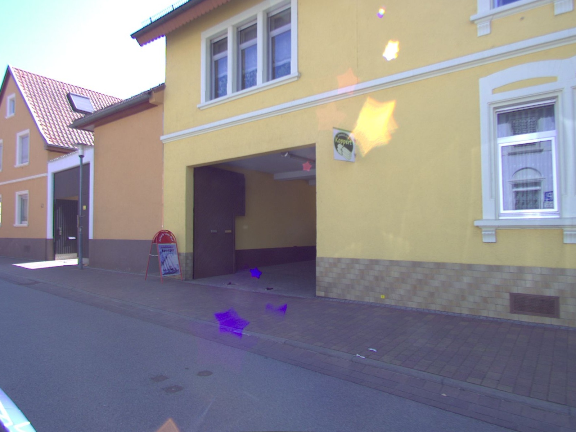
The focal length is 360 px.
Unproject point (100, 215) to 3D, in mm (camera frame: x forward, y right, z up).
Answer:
(13136, -6970, 16)

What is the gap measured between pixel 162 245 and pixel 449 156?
746cm

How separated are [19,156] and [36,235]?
4.78 m

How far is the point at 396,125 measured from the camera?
6842 mm

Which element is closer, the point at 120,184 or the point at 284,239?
the point at 120,184

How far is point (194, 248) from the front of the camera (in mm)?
10560

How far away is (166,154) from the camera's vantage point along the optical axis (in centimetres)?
1087

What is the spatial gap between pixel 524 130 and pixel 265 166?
8.62 metres

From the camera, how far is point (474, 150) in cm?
605

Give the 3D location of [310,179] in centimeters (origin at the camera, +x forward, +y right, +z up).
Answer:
(1625, 102, 159)

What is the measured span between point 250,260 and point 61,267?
7.13 meters

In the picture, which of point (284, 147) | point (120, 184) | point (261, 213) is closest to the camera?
point (284, 147)

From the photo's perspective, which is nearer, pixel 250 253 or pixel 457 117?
pixel 457 117

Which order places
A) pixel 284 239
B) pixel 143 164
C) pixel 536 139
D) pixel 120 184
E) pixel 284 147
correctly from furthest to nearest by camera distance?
pixel 284 239, pixel 120 184, pixel 143 164, pixel 284 147, pixel 536 139

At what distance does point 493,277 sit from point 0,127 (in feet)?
82.8

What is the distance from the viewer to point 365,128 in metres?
7.20

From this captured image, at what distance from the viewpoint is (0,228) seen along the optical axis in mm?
19698

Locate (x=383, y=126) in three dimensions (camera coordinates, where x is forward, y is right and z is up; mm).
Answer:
(6981, 1834, 1675)

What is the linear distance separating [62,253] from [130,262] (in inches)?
293

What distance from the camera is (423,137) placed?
257 inches

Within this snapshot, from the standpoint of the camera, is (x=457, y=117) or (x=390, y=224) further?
(x=390, y=224)

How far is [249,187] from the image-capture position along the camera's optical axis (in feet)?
43.8

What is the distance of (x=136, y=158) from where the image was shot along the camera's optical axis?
1178 cm
